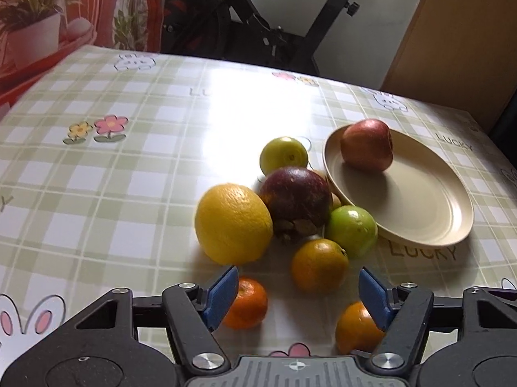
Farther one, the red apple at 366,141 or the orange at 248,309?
red apple
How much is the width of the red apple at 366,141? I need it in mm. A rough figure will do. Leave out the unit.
59
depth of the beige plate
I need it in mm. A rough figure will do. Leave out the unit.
343
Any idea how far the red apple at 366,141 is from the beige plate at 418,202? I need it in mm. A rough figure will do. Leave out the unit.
99
